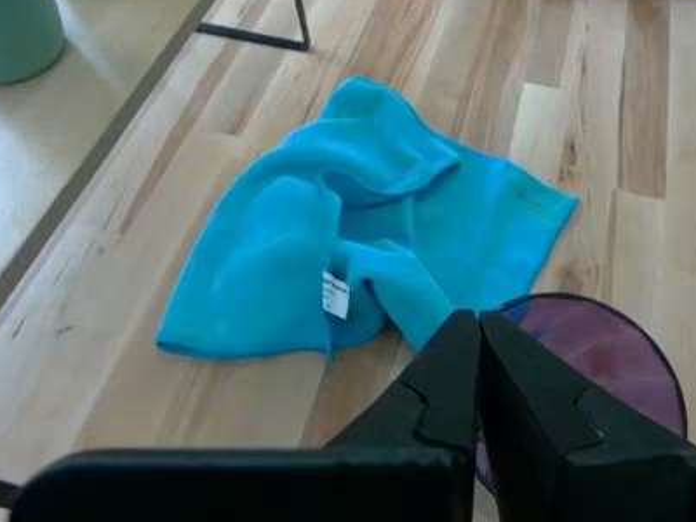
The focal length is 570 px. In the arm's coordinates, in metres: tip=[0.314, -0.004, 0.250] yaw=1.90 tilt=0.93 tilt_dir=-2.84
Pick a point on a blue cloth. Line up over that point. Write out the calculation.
Blue cloth: pixel (378, 204)
Spot straight below the gripper: (437, 518)
Gap right in the picture ≈ -0.045 m
Gap up in the picture ≈ 0.207 m
Picture right, in the arm's axes = (cos(yaw), sin(yaw)) = (cos(1.90), sin(1.90)) = (-0.323, 0.946)
Picture up, in the arm's axes = (-sin(yaw), cos(yaw)) = (-0.946, -0.323)
Move = gap right * picture right + gap up * picture up = -0.045 * (-0.323, 0.946) + 0.207 * (-0.946, -0.323) = (-0.181, -0.109) m
New position = tip + move = (0.314, -0.004) + (-0.181, -0.109) = (0.133, -0.113) m
Distance to move = sqrt((-0.181)^2 + (-0.109)^2) = 0.211 m
Lined up before the move (within 0.02 m)? 0.211 >= 0.02, so no
